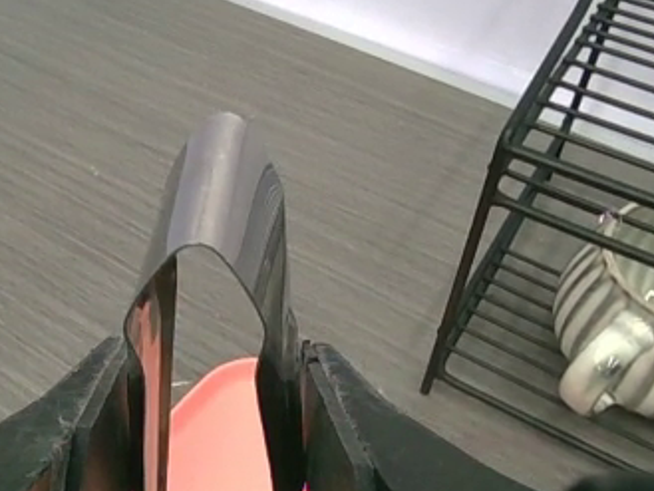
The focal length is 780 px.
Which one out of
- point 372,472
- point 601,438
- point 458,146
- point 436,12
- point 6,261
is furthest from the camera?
point 436,12

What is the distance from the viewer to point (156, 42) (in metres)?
0.61

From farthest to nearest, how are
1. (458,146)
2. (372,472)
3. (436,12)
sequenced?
1. (436,12)
2. (458,146)
3. (372,472)

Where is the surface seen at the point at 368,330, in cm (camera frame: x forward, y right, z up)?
(43.7, 2.2, -4.8)

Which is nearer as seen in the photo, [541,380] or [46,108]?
[541,380]

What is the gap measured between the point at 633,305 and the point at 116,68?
411 millimetres

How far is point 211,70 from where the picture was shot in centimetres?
59.3

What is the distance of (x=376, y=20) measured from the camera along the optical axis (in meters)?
0.64

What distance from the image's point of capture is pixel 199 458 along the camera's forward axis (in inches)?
14.68

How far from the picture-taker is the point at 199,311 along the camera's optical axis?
43.7cm

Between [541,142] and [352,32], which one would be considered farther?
[352,32]

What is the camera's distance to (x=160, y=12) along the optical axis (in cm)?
64.4

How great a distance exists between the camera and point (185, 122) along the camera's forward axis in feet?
1.80

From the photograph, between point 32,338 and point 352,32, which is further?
point 352,32

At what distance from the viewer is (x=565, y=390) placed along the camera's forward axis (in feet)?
1.14

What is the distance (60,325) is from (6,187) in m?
0.12

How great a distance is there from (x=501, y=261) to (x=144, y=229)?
21.5 cm

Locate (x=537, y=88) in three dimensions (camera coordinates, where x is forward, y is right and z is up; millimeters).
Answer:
(303, 78, 58)

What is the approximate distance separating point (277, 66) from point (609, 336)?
349mm

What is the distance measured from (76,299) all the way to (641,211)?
0.30 m

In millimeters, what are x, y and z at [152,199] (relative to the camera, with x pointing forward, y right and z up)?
(495, -113, 30)

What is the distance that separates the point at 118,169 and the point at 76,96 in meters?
0.09

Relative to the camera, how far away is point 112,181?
1.649 feet
